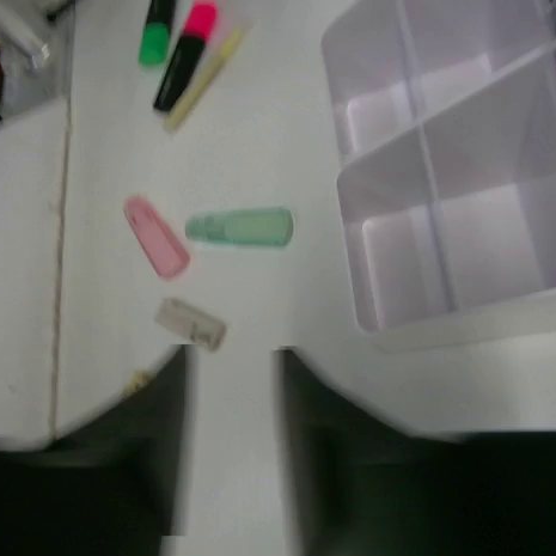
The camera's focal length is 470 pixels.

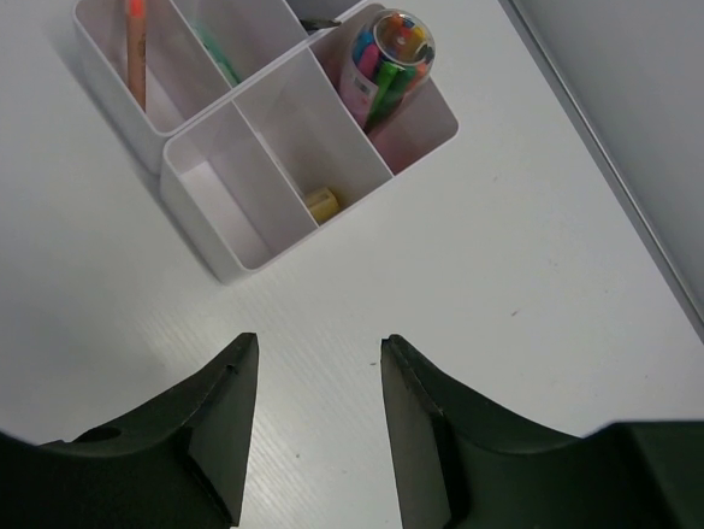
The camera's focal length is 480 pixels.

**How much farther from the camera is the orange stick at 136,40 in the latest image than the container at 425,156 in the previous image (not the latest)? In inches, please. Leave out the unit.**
2.7

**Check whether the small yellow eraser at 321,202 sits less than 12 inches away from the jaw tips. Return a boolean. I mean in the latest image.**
true

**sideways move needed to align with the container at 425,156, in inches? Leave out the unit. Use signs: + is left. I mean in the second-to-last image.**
-3.6

